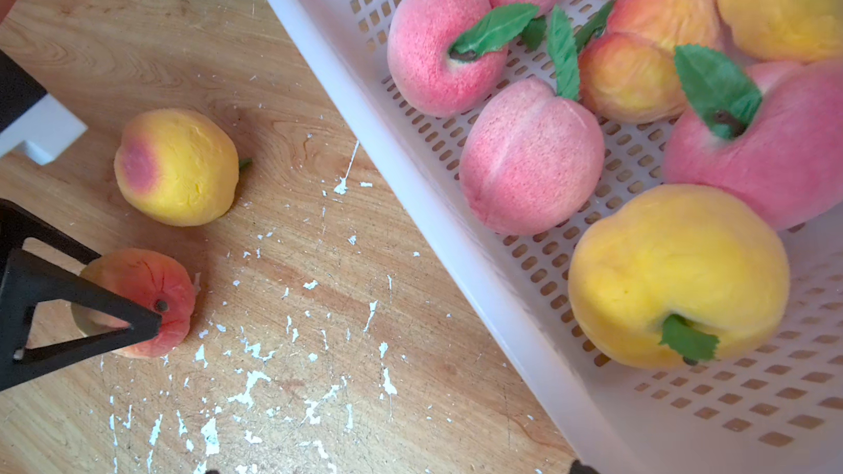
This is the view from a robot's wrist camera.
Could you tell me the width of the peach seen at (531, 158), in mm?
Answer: About 69 millimetres.
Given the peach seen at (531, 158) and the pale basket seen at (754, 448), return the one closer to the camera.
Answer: The pale basket.
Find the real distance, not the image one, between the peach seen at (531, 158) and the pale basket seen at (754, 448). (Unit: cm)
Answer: About 13.1 centimetres.
